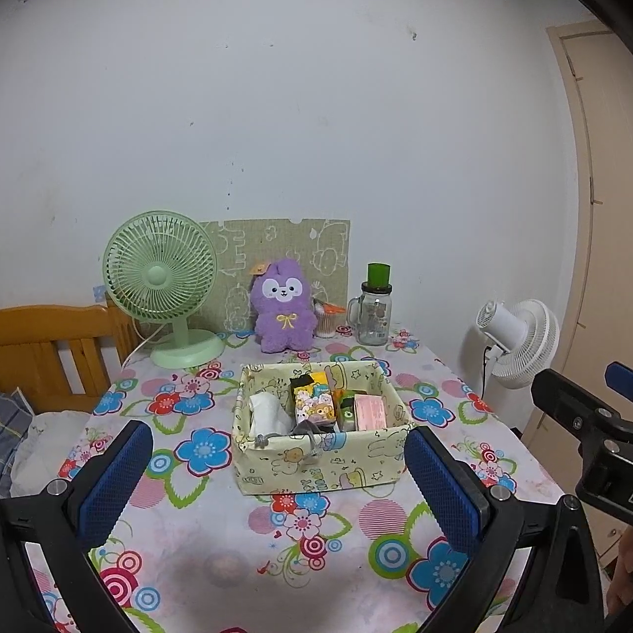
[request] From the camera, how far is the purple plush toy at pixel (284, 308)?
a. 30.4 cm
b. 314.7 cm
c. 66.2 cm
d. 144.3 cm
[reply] c.
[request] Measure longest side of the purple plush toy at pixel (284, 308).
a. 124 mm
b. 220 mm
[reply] b.
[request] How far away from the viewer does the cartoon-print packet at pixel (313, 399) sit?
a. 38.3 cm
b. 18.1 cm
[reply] a.
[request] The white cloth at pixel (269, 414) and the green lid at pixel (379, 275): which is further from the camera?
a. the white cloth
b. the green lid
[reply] b.
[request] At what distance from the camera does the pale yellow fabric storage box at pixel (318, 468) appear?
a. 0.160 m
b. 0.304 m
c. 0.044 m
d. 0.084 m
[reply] b.
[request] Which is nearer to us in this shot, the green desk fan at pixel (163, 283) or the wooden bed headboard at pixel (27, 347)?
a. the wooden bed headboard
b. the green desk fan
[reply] b.
